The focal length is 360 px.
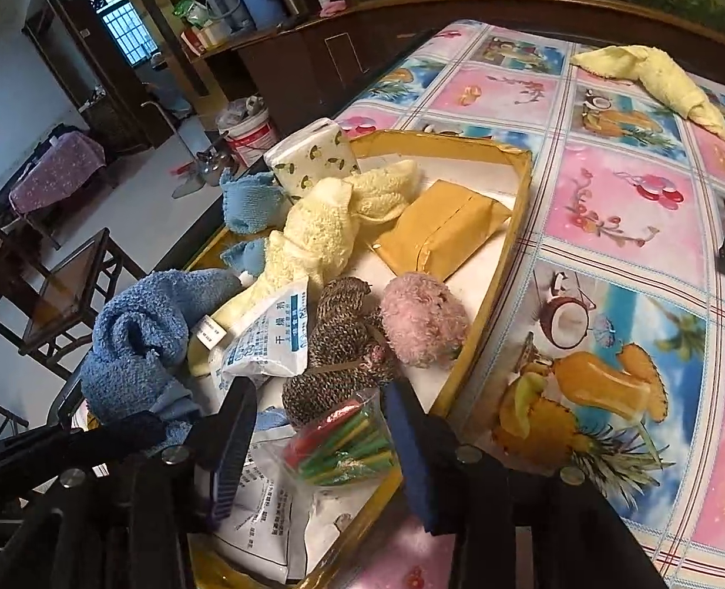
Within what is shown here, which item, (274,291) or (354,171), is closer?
(274,291)

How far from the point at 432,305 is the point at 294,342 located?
2.68 inches

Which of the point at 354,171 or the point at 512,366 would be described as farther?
the point at 354,171

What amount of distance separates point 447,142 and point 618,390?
0.190m

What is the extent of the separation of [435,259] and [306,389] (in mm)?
101

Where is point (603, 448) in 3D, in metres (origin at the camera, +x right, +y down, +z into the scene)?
(0.117, 0.072, 0.133)

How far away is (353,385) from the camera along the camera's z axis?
15.1 cm

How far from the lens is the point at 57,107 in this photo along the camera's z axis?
281.7 centimetres

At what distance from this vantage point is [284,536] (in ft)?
0.434

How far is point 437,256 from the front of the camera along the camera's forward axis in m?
0.201

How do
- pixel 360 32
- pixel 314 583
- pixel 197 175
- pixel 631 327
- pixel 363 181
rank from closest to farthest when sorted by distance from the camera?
pixel 314 583 → pixel 631 327 → pixel 363 181 → pixel 360 32 → pixel 197 175

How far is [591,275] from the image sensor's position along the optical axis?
18.7 centimetres

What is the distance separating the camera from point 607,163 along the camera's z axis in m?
0.234

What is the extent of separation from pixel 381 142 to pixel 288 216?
0.100 metres

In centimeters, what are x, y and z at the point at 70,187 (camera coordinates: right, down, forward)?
(-268.7, -101.5, 245.9)

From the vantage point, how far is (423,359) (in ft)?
0.475

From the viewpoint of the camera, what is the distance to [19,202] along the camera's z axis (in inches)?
79.73
